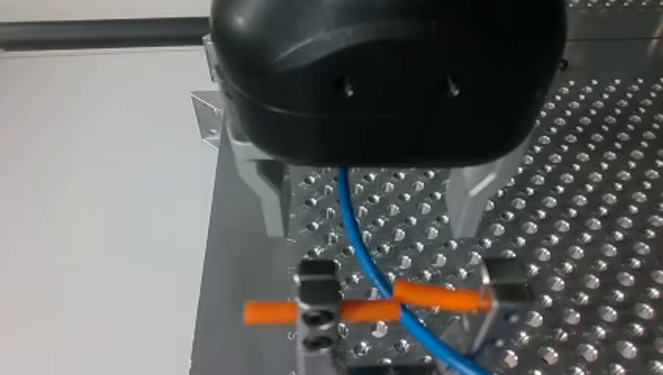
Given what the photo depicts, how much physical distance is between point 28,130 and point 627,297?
16.73 inches

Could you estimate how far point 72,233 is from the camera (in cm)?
29.4

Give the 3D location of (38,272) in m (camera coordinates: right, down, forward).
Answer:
(-0.171, 0.040, 0.272)

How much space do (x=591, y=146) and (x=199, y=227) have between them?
0.913 ft

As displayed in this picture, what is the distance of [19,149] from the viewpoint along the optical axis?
1.160ft

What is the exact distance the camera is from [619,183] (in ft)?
1.030

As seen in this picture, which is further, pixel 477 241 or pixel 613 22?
pixel 613 22

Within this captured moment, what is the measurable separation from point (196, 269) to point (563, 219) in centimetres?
22.2

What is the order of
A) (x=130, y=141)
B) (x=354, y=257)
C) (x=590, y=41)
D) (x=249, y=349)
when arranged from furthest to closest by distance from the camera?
(x=590, y=41)
(x=130, y=141)
(x=354, y=257)
(x=249, y=349)

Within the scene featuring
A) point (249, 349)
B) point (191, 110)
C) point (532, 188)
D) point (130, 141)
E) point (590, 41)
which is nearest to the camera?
point (249, 349)

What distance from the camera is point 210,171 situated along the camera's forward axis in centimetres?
33.7

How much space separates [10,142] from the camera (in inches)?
14.11

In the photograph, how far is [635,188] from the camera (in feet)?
1.021

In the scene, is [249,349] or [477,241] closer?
[249,349]

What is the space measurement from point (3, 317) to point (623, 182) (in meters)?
0.377

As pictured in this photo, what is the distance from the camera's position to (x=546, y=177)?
0.317m

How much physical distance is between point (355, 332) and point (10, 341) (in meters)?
0.175

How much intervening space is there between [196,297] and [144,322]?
28mm

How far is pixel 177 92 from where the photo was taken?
41.0cm

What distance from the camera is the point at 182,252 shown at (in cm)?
28.4

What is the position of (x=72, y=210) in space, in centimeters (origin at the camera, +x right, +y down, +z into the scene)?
(-17.1, 0.5, 30.9)

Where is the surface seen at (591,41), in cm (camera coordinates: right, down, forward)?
(23.6, -14.9, 44.2)

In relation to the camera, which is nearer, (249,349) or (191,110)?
(249,349)
